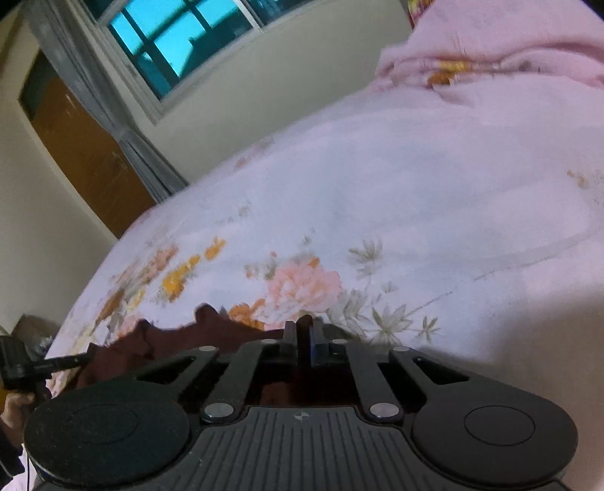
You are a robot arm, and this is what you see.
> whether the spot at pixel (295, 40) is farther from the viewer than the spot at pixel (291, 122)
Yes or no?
no
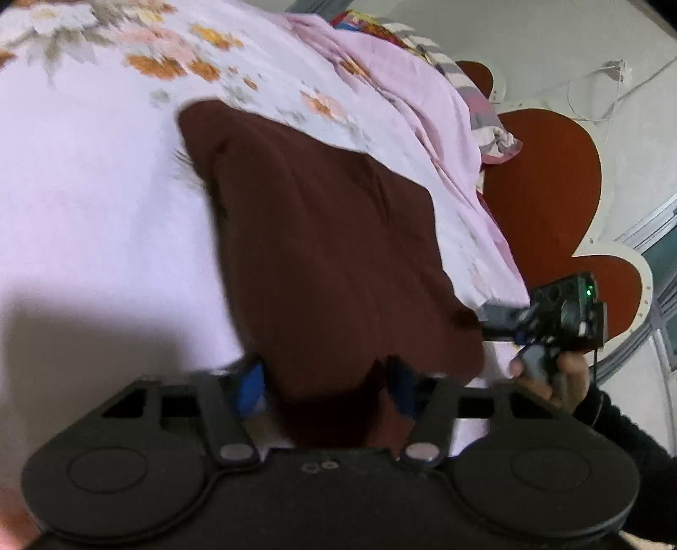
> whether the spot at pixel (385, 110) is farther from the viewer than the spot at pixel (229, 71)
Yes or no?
yes
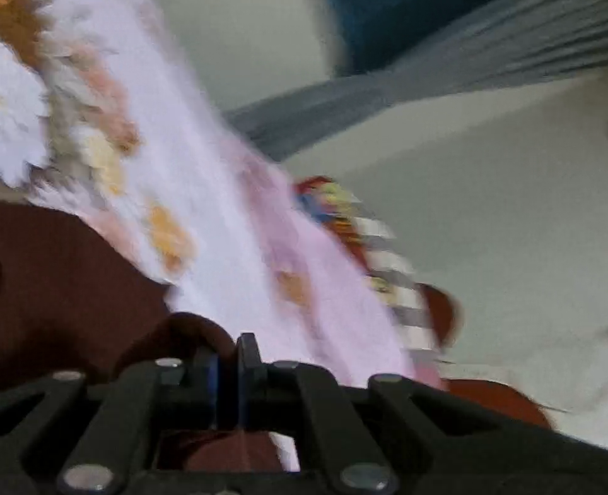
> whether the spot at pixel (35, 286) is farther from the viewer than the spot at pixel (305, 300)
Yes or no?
no
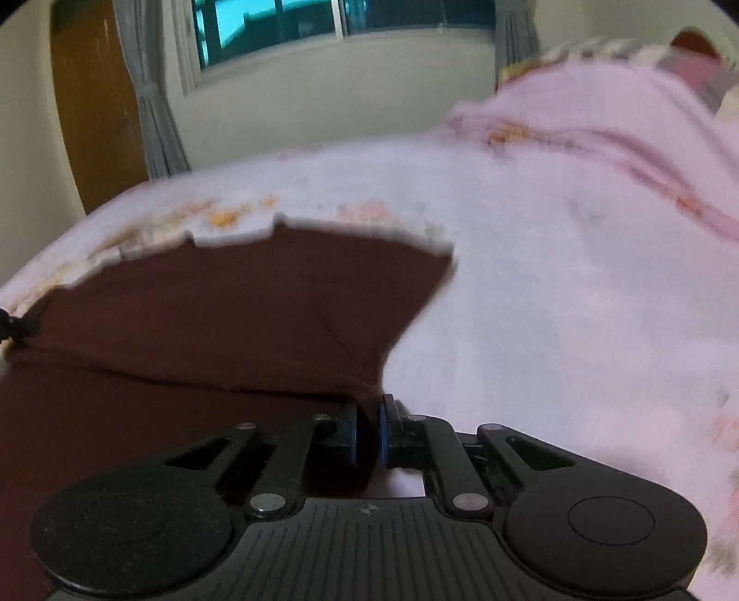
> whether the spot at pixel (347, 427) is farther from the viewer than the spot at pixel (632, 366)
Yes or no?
no
